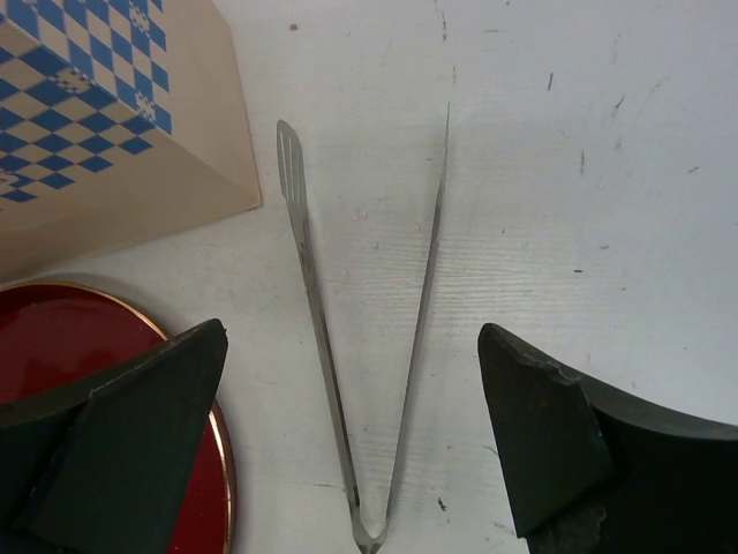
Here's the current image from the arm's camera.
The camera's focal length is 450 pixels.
Prompt: Tell me the distance from the camera to the spot at pixel (655, 28). Report lengths in meters. Tell me briefly.
Response: About 0.284 m.

Prompt: How distant is the spot at pixel (469, 379) from the spot at pixel (363, 343) (meters)? Tell me briefly.
Response: Looks like 0.071 m.

Prompt: How far into the scene is the spot at pixel (620, 29), counting from the camera (meters)? Tell me briefly.
Response: Approximately 0.288 m.

Prompt: Camera-to-spot at pixel (287, 277) range (meters)? Tell me briefly.
Response: 0.312 m, roughly.

Prompt: dist the spot at pixel (287, 277) to the spot at pixel (382, 416) (meters)? Tell me briefly.
Response: The distance is about 0.112 m.

Prompt: depth from camera for the spot at pixel (469, 379)
Report lengths in meters. Tell me briefly.
Response: Roughly 0.281 m.

Prompt: Judging from the image, how far is the spot at pixel (620, 29) from the spot at pixel (367, 369) (meters)? Tell me briefly.
Response: I get 0.274 m.

Prompt: Let me know whether the spot at pixel (382, 416) is farther from the camera than 0.61 m.
Response: Nope.

